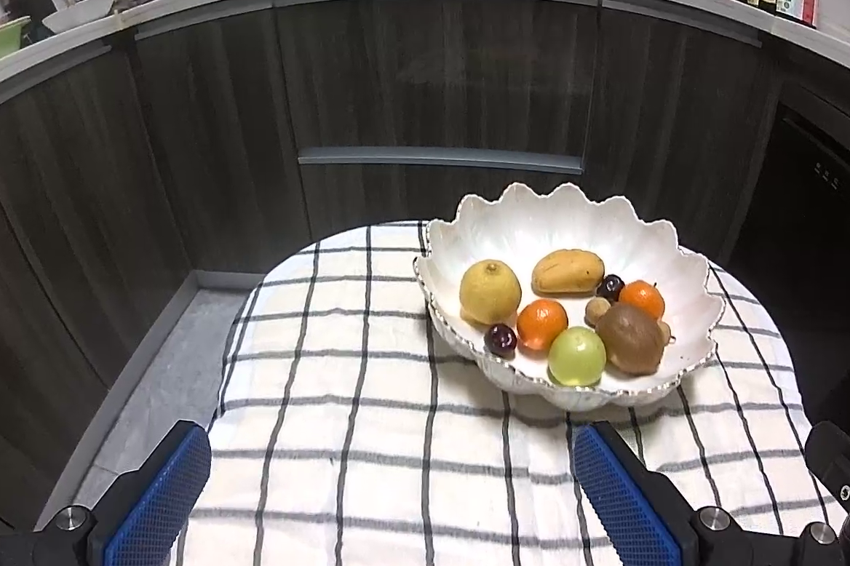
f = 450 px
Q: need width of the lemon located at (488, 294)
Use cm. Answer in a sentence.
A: The width across the lemon located at (488, 294) works out to 5 centimeters.
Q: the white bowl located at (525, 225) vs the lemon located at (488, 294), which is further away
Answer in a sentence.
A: Comparing the lemon located at (488, 294) and the white bowl located at (525, 225), the more distant object is the white bowl.
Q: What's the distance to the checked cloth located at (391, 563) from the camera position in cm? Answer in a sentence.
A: The depth of the checked cloth located at (391, 563) is 25 centimeters.
